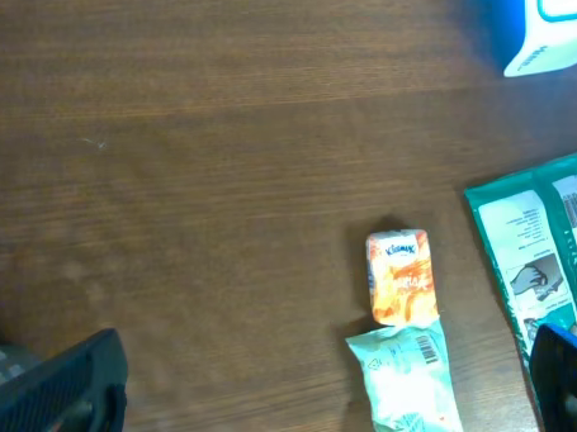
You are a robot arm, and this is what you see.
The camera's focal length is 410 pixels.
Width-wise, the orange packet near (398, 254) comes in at 0.052 m.
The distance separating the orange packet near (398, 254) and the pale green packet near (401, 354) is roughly 0.081 m.
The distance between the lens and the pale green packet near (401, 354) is 0.335 m.
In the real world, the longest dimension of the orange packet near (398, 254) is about 0.079 m.
